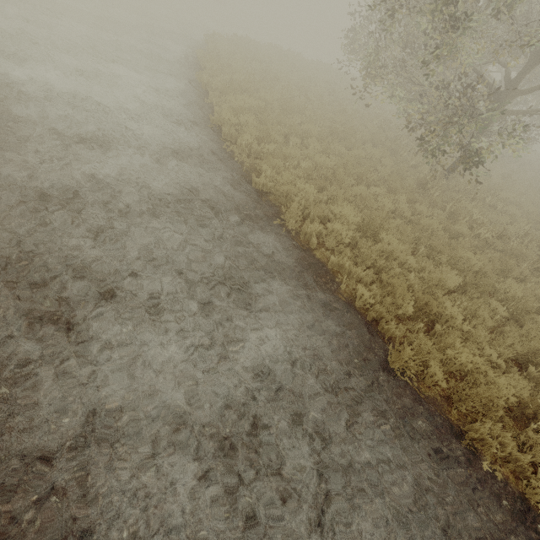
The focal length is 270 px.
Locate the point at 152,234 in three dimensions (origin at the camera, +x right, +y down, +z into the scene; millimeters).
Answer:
(-2173, -646, 4984)

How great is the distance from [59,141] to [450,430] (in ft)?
30.5

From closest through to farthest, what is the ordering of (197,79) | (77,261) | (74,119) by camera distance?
(77,261)
(74,119)
(197,79)

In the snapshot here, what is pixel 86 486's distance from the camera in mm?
2566

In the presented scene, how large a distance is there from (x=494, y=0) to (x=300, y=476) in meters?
11.0

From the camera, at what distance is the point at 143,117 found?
26.4 ft

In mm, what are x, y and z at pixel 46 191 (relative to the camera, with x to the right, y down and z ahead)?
(-4029, -1409, 4875)

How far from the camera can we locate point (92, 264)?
4.18 metres

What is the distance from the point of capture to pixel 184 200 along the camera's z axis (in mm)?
5934

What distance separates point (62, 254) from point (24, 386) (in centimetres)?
199

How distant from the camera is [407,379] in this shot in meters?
4.42

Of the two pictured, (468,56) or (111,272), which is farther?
(468,56)

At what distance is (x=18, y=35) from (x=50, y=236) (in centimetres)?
1056

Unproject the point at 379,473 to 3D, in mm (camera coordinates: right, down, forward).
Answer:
(1386, 2585, 3426)

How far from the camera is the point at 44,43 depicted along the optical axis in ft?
31.6

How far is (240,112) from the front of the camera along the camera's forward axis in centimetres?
959

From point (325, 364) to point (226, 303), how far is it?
1851 millimetres

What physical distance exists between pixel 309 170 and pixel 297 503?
7.26 meters

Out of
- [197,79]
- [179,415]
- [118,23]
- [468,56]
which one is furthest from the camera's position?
[118,23]

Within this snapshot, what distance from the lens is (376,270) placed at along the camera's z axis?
240 inches

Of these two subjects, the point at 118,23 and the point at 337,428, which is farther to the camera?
the point at 118,23

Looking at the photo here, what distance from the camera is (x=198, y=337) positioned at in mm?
3926

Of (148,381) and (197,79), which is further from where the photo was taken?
(197,79)
